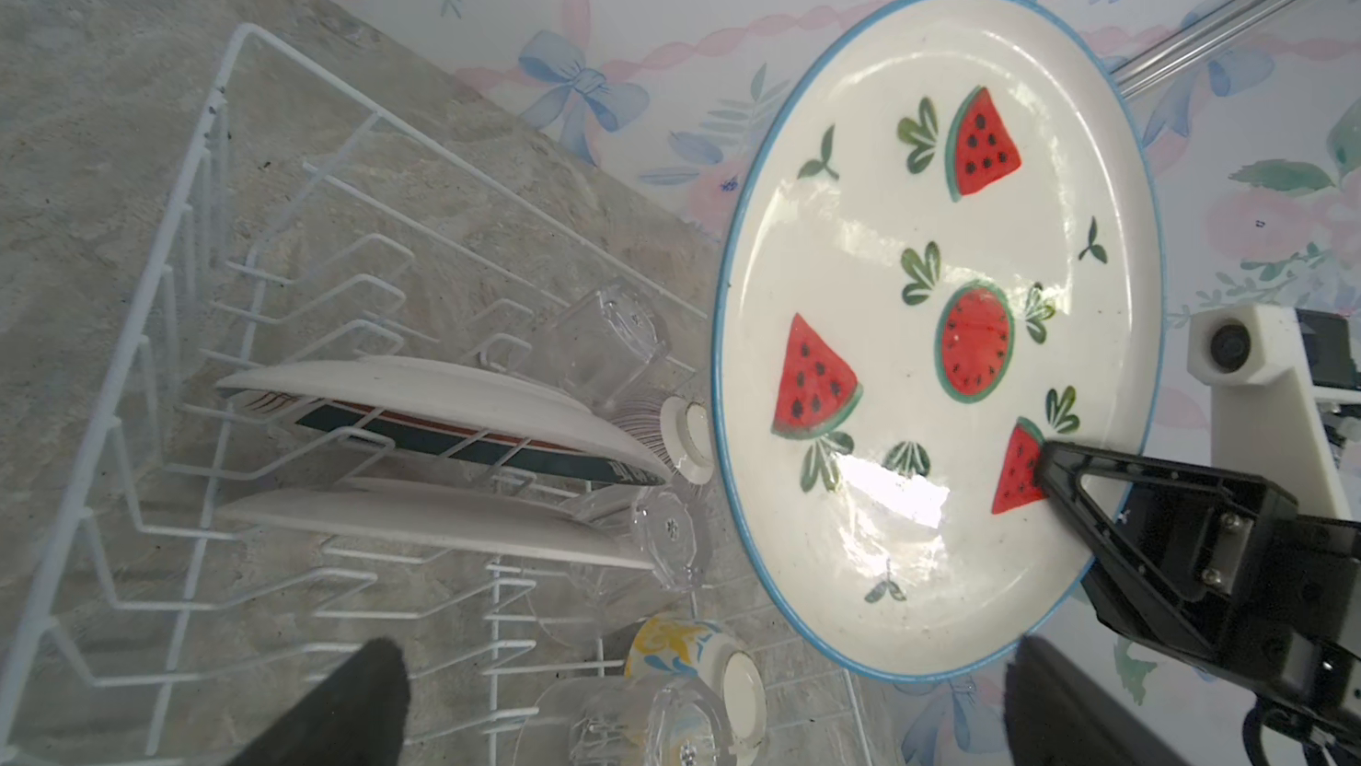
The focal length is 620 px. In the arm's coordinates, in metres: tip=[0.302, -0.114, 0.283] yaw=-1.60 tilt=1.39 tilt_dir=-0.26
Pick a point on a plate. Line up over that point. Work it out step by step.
Plate: pixel (939, 295)
Going straight down, the gripper lands: below the picture
Error right in the picture ~ 0.078 m
Error up in the picture ~ 0.122 m
Picture right, in the arm's axes = (cos(yaw), sin(yaw)) = (cos(-1.60), sin(-1.60)) = (-0.029, -1.000)
Picture up, in the arm's axes = (-sin(yaw), cos(yaw)) = (1.000, -0.029)
Move = error right * picture right + error up * picture up = 0.078 * (-0.029, -1.000) + 0.122 * (1.000, -0.029) = (0.120, -0.082) m
New position = tip + move = (0.302, -0.114) + (0.120, -0.082) = (0.422, -0.196) m
Length of the move = sqrt(0.120**2 + (-0.082)**2) = 0.145 m
Lined up already (within 0.02 m)? 0.145 >= 0.02, so no
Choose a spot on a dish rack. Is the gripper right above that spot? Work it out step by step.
Dish rack: pixel (338, 241)
Going straight down, the gripper lands: below the picture
Error right in the picture ~ -0.039 m
Error up in the picture ~ 0.289 m
Picture right, in the arm's axes = (cos(yaw), sin(yaw)) = (cos(-1.60), sin(-1.60)) = (-0.029, -1.000)
Picture up, in the arm's axes = (-sin(yaw), cos(yaw)) = (1.000, -0.029)
Move = error right * picture right + error up * picture up = -0.039 * (-0.029, -1.000) + 0.289 * (1.000, -0.029) = (0.290, 0.031) m
New position = tip + move = (0.302, -0.114) + (0.290, 0.031) = (0.592, -0.083) m
Length of the move = sqrt(0.290**2 + 0.031**2) = 0.292 m
Lined up (within 0.02 m)? 0.292 >= 0.02, so no
